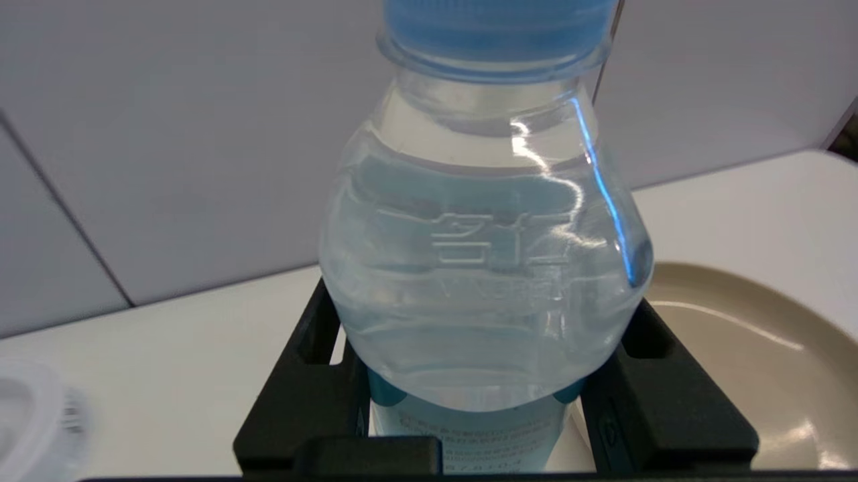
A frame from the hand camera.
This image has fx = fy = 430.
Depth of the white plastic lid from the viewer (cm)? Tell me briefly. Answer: Along the camera's viewing axis, the white plastic lid is 25.1 centimetres out.
